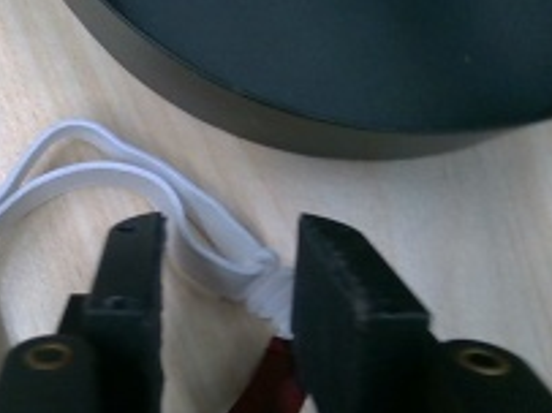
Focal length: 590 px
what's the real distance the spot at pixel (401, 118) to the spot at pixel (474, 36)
1.0 inches
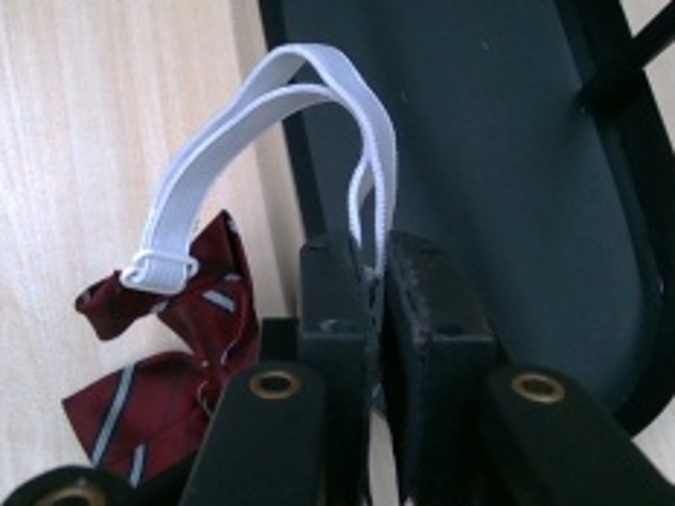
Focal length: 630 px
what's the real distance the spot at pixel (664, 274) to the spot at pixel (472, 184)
3.6 inches
